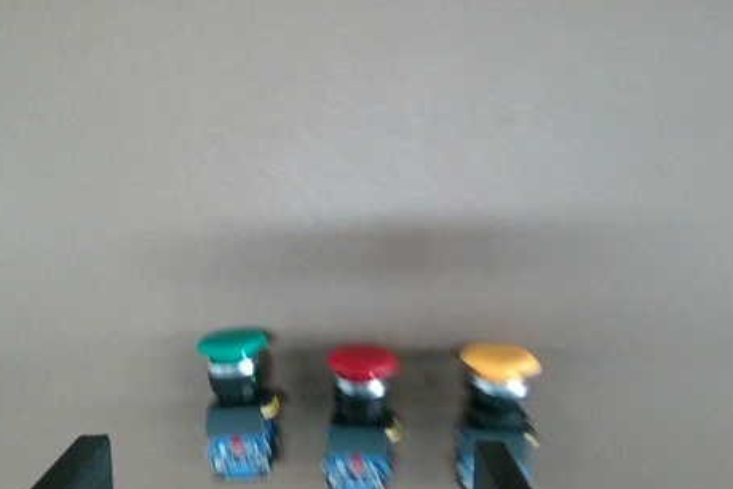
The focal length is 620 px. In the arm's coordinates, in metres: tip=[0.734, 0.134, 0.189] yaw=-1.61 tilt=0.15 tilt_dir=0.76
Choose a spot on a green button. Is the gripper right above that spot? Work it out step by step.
Green button: pixel (224, 347)
Spot straight below the gripper: (354, 330)
Offset right in the picture ≈ -0.070 m
Offset up in the picture ≈ -0.006 m
Picture right, in the arm's axes = (cos(yaw), sin(yaw)) = (cos(-1.61), sin(-1.61)) = (-0.039, -0.999)
Picture up, in the arm's axes = (-sin(yaw), cos(yaw)) = (0.999, -0.039)
Move = offset right × picture right + offset up × picture up = -0.070 × (-0.039, -0.999) + (-0.006) × (0.999, -0.039) = (-0.003, 0.070) m
Goal = tip + move = (0.734, 0.134) + (-0.003, 0.070) = (0.731, 0.204) m
Distance to move = √((-0.003)² + 0.070²) = 0.070 m
Lined up (within 0.02 m)? 0.070 ≥ 0.02, so no
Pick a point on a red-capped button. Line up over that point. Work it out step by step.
Red-capped button: pixel (358, 363)
Spot straight below the gripper: (354, 330)
Offset right in the picture ≈ 0.004 m
Offset up in the picture ≈ -0.014 m
Picture right, in the arm's axes = (cos(yaw), sin(yaw)) = (cos(-1.61), sin(-1.61)) = (-0.039, -0.999)
Picture up, in the arm's axes = (-sin(yaw), cos(yaw)) = (0.999, -0.039)
Move = offset right × picture right + offset up × picture up = 0.004 × (-0.039, -0.999) + (-0.014) × (0.999, -0.039) = (-0.014, -0.003) m
Goal = tip + move = (0.734, 0.134) + (-0.014, -0.003) = (0.720, 0.131) m
Distance to move = √((-0.014)² + (-0.003)²) = 0.014 m
Lined up before moving (within 0.02 m)? 0.014 < 0.02, so yes
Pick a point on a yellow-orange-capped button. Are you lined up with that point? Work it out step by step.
Yellow-orange-capped button: pixel (497, 363)
Spot straight below the gripper: (354, 330)
Offset right in the picture ≈ 0.078 m
Offset up in the picture ≈ -0.014 m
Picture right, in the arm's axes = (cos(yaw), sin(yaw)) = (cos(-1.61), sin(-1.61)) = (-0.039, -0.999)
Picture up, in the arm's axes = (-sin(yaw), cos(yaw)) = (0.999, -0.039)
Move = offset right × picture right + offset up × picture up = 0.078 × (-0.039, -0.999) + (-0.014) × (0.999, -0.039) = (-0.017, -0.077) m
Goal = tip + move = (0.734, 0.134) + (-0.017, -0.077) = (0.717, 0.057) m
Distance to move = √((-0.017)² + (-0.077)²) = 0.079 m
Lined up (within 0.02 m)? 0.079 ≥ 0.02, so no
